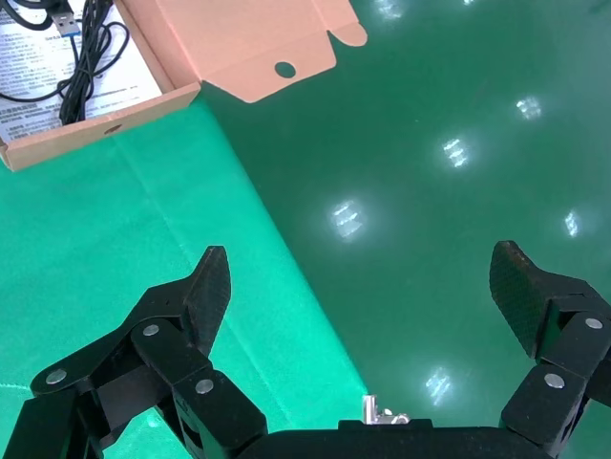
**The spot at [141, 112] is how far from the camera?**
Around 409 mm.

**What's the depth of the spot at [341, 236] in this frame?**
Around 535 mm.

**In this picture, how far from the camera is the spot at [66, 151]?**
Around 395 mm.

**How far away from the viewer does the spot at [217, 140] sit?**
Around 474 mm.

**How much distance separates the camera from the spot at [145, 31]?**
Around 446 mm.

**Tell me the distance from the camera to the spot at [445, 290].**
Around 615 mm.

